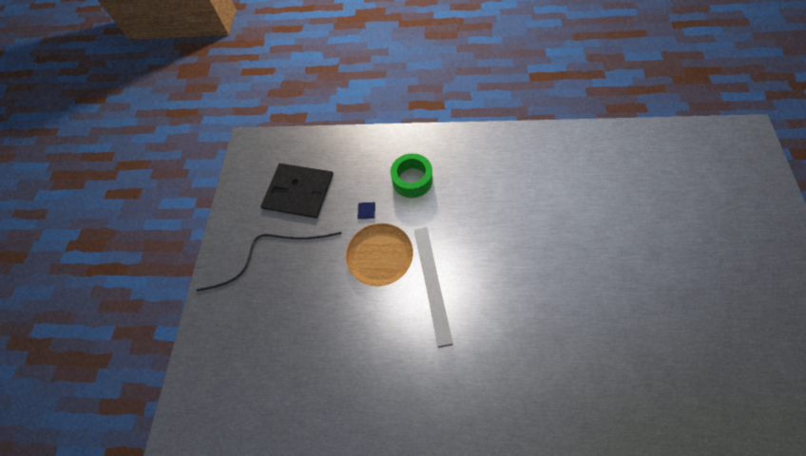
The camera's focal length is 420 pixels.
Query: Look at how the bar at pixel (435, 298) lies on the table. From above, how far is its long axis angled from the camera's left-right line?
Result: ~80°.
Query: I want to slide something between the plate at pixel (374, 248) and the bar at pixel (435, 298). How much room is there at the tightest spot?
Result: ~1.1 centimeters.
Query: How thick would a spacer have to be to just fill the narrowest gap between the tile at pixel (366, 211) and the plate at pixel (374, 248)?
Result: ~2.6 centimeters.
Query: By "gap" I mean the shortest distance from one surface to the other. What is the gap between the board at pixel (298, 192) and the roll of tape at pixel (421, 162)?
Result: ~16.9 centimeters.
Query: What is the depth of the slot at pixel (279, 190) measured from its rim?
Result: ~0.7 centimeters.
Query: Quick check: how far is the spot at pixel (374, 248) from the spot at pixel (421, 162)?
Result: ~26.2 centimeters.
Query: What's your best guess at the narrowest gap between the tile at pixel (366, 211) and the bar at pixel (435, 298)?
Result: ~11.4 centimeters.
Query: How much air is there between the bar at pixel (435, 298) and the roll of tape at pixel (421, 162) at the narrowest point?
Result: ~10.4 centimeters.
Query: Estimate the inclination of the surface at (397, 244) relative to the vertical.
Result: ~89°.
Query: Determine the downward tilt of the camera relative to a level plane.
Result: ~63°.
